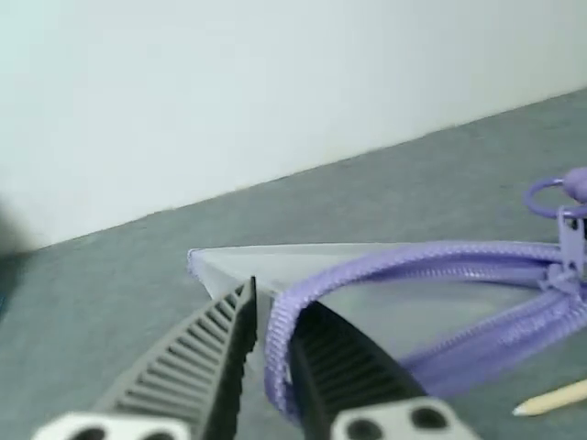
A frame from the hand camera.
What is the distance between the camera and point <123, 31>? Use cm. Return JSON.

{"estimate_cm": 42}

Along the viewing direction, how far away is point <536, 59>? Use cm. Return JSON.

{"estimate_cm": 55}

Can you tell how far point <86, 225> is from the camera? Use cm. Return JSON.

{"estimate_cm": 54}

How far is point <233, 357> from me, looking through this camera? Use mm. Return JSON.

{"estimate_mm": 99}

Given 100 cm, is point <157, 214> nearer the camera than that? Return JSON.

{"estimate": true}

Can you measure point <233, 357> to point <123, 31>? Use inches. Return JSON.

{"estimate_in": 17}

